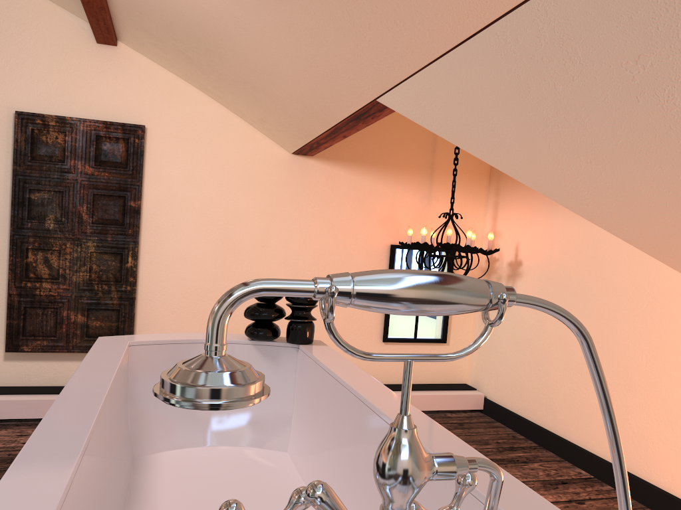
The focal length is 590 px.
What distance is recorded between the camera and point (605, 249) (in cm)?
285

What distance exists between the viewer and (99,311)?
3269 mm

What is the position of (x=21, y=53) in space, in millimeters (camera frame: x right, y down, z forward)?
(-1699, -1201, 3139)

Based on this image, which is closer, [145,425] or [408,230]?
[145,425]

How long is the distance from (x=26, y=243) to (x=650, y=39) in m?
3.07

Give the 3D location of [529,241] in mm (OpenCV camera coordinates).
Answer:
(1105, -218, 3454)

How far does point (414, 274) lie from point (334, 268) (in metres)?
3.29

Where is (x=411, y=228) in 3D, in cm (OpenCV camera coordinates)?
(46, -33, 381)

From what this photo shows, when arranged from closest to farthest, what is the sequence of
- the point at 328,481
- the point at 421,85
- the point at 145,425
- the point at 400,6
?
the point at 400,6 → the point at 328,481 → the point at 421,85 → the point at 145,425

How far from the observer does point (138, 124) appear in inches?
130

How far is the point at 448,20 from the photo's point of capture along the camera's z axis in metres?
1.45

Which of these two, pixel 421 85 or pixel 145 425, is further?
pixel 145 425

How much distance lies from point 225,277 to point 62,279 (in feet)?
2.90

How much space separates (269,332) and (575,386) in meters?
1.73

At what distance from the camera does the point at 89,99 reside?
10.6 feet

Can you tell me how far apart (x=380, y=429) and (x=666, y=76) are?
0.91 meters

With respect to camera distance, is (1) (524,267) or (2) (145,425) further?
(1) (524,267)

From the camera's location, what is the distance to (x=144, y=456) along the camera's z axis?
1951 mm

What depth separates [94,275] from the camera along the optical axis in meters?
3.24

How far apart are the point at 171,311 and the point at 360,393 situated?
2.20m

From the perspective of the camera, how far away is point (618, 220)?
139 cm

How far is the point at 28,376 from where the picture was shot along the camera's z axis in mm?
3259

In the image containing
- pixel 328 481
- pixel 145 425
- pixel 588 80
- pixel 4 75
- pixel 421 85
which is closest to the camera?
pixel 588 80
